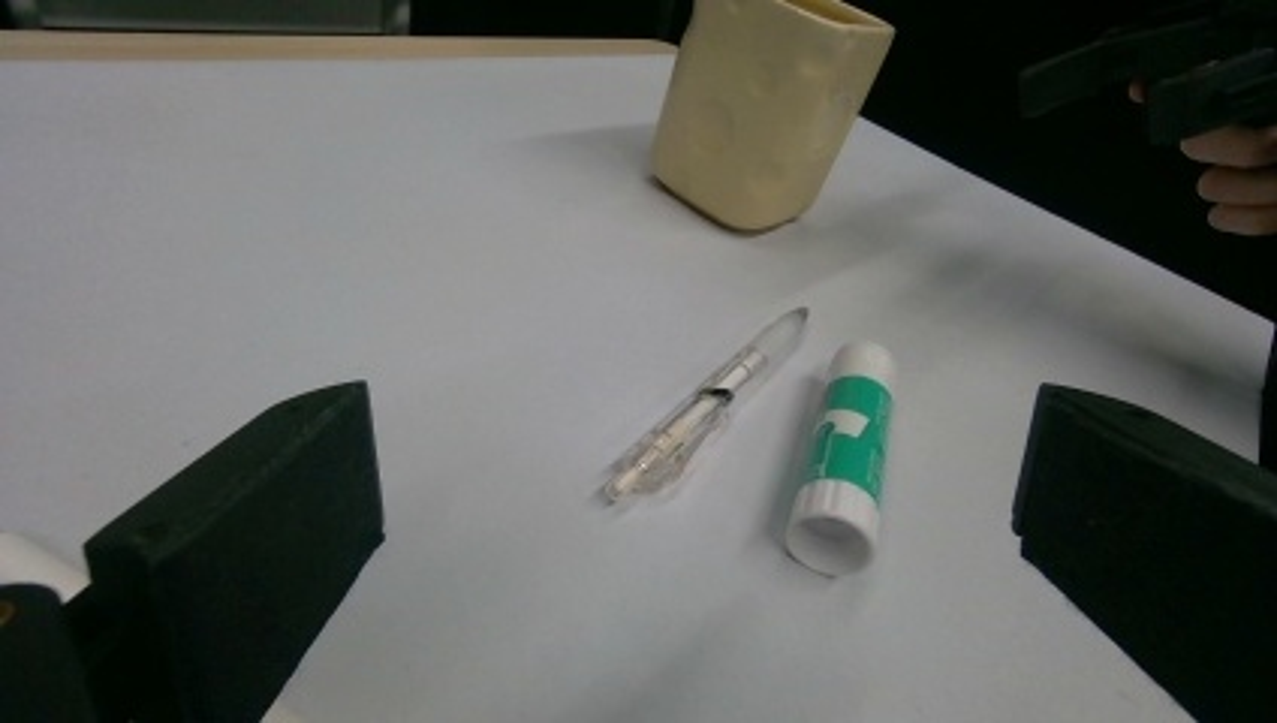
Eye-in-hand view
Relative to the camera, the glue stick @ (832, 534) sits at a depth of 18.7cm.
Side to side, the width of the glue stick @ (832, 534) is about 2.2cm.
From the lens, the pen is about 20.1cm away.
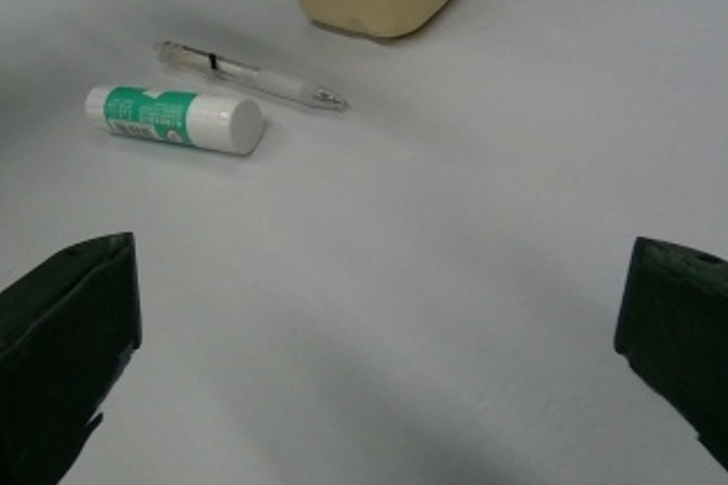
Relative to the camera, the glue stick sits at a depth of 23.0cm.
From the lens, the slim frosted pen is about 25.5cm away.
